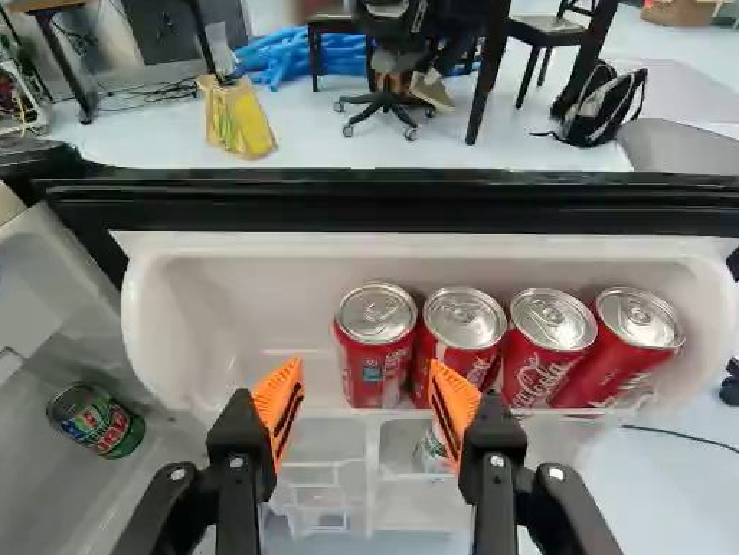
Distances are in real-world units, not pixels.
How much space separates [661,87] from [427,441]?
3.948 metres

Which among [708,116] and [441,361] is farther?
[708,116]

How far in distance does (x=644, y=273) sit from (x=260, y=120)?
2072 mm

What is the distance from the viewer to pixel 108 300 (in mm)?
272

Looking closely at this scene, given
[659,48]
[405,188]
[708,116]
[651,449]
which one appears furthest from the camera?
[659,48]

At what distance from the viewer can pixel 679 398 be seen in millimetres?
227

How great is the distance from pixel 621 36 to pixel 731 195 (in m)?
5.602

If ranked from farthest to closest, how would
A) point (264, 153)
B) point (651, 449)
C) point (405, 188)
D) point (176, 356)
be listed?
point (264, 153)
point (651, 449)
point (176, 356)
point (405, 188)

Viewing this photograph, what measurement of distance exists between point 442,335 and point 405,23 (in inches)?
84.05

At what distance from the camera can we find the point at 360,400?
0.255 metres

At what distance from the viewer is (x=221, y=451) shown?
114 mm

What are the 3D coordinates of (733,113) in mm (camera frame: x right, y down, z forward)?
(2722, -1223, 2632)

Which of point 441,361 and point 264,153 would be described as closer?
point 441,361

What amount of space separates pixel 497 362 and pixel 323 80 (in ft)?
10.559

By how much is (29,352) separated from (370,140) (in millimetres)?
2086

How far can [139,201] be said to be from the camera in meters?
0.204

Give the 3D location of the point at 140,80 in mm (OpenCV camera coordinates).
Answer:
(-1778, -1522, 2796)

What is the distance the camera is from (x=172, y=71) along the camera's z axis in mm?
2817

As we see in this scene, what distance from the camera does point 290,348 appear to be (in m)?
0.308

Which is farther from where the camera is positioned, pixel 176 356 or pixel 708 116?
pixel 708 116

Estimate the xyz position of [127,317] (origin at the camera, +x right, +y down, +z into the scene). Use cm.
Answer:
(-14.2, 2.4, 19.9)

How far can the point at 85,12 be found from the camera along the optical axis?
2.443m

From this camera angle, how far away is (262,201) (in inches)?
8.08
